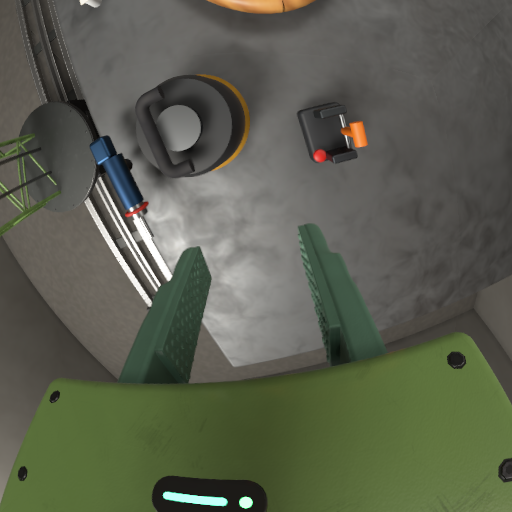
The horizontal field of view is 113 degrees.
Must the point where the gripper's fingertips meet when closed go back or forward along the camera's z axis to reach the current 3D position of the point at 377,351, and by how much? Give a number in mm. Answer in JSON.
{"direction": "back", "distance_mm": 89}

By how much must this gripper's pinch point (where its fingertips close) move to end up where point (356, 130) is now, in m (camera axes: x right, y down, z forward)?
(0.114, -0.134, 0.105)

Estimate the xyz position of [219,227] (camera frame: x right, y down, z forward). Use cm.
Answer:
(-6.2, -4.8, 43.7)

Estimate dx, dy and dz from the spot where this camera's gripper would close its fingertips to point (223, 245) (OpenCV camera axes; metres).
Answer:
(-0.055, -0.012, 0.309)

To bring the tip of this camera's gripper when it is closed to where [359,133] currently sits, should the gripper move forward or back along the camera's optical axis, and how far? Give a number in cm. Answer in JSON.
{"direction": "forward", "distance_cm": 10.6}

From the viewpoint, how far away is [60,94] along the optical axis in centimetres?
83.6

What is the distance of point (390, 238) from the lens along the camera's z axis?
0.445 m

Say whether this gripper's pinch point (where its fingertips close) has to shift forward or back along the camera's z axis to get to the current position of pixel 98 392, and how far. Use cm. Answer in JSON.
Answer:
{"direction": "back", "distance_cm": 9.8}

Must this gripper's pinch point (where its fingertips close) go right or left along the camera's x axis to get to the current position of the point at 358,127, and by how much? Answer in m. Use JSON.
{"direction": "right", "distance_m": 0.116}

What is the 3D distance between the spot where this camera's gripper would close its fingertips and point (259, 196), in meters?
0.277

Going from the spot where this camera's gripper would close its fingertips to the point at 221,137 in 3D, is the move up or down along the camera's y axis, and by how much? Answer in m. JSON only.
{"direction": "up", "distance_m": 0.128}

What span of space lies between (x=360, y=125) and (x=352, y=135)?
18 mm

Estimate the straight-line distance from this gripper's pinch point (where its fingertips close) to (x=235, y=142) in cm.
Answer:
19.3

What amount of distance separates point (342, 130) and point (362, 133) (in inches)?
2.03

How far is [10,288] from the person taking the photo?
125.5 centimetres

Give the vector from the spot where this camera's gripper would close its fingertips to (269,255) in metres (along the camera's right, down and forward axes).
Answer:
(0.026, 0.005, 0.319)

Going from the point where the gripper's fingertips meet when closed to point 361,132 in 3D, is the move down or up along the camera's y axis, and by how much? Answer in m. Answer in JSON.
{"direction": "up", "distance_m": 0.132}

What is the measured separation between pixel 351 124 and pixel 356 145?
2.5cm

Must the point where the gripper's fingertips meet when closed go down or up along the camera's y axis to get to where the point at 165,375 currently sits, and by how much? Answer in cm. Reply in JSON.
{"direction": "down", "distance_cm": 4.7}

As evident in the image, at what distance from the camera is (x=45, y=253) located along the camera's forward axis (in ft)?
4.373
